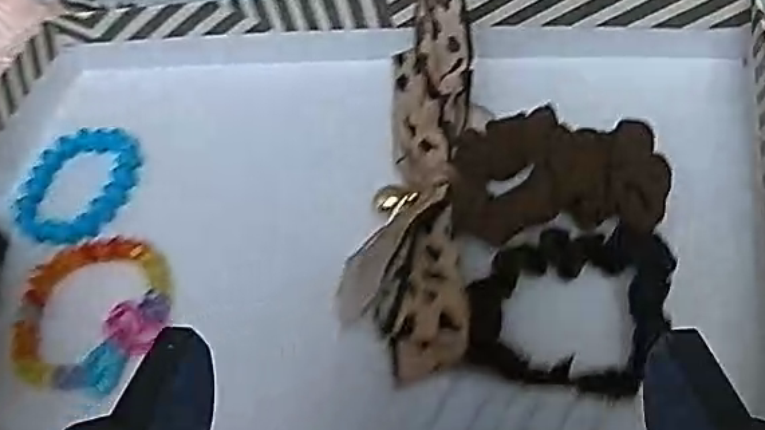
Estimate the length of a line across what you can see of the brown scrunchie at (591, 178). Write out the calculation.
True size ≈ 7.2 cm
Edge pixels: (453, 182), (668, 163)
Size in pixels = √((668 - 453)² + (182 - 163)²) = 216 px
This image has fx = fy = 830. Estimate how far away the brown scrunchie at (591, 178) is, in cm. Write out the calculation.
Depth = focal length × true size / size in pixels = 830 × 7.2 / 216 = 27.7 cm
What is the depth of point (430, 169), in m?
0.280
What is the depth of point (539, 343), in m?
0.245
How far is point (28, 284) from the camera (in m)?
0.303
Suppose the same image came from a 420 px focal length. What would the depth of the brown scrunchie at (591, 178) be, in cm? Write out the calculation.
Depth = focal length × true size / size in pixels = 420 × 7.2 / 216 = 14.0 cm
